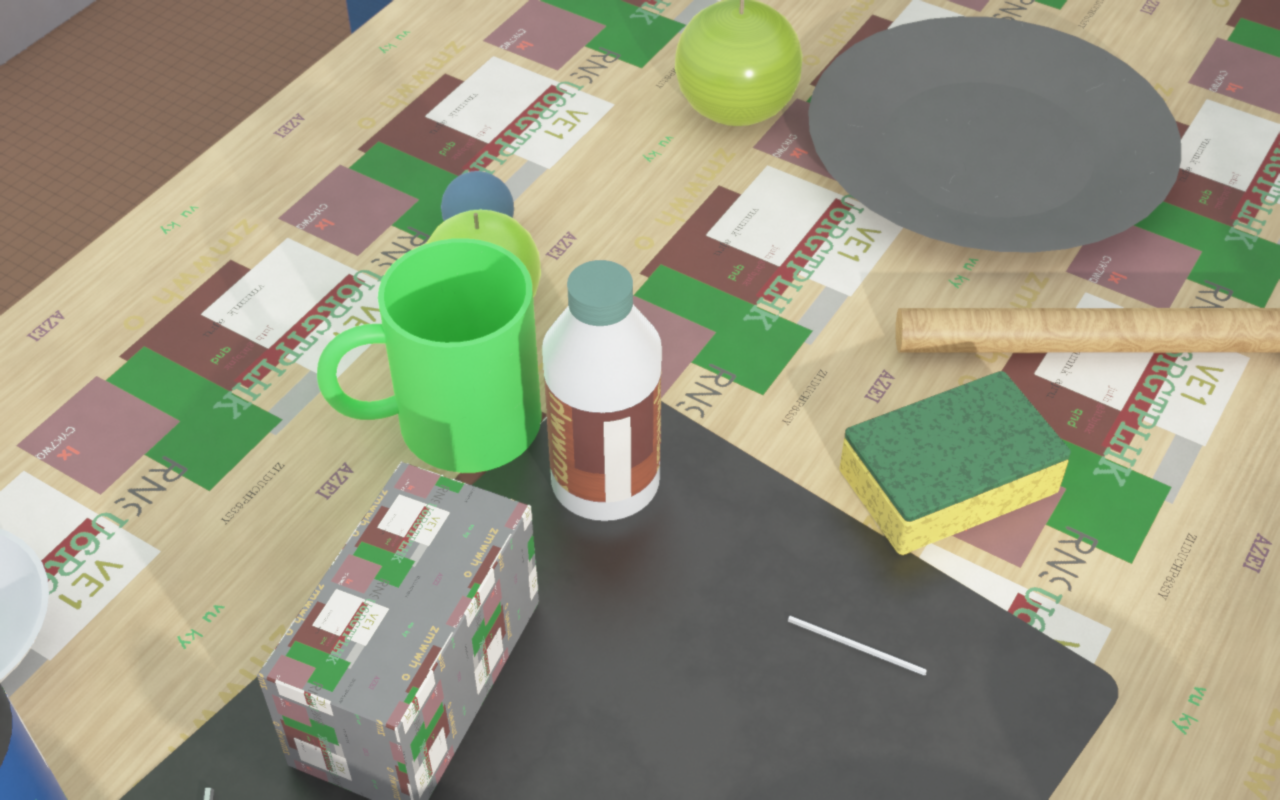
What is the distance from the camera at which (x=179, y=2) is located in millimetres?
2667

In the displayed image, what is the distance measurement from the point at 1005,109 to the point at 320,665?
23.42 inches

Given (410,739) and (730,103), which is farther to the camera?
(730,103)

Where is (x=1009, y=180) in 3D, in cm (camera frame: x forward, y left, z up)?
(97.4, -22.7, 13.5)

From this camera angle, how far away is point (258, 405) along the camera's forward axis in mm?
859

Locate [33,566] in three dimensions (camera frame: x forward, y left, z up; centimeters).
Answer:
(75.9, 29.0, -8.0)

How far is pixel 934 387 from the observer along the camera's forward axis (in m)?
0.87

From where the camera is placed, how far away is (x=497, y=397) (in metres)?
0.79

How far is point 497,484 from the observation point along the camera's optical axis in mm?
822

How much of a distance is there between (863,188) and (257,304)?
0.36 meters

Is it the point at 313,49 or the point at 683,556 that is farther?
the point at 313,49

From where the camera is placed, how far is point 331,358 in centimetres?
78.2

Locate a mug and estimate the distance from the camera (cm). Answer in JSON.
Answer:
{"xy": [451, 383], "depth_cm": 77.5}

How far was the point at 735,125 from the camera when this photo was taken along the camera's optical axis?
1.00 metres

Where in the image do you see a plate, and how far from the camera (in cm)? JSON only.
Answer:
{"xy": [995, 134], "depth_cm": 100.4}

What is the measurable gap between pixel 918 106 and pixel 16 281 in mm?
1602

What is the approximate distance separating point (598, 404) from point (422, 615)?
0.13 m

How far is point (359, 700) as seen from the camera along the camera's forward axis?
0.65m

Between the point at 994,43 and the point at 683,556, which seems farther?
the point at 994,43
